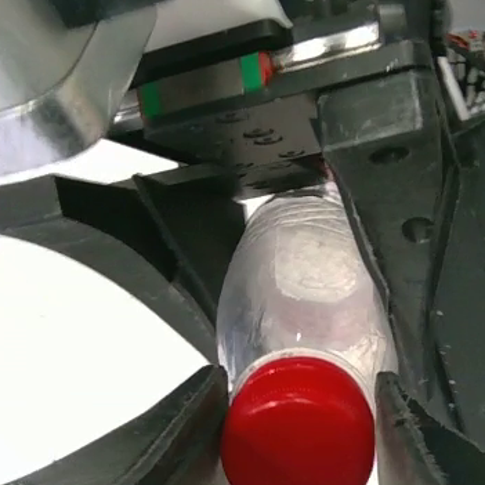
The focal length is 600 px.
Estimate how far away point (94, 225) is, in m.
0.146
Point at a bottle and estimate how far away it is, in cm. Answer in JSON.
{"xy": [306, 344], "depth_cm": 13.7}
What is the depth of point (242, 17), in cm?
11.5
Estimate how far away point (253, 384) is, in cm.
12.2
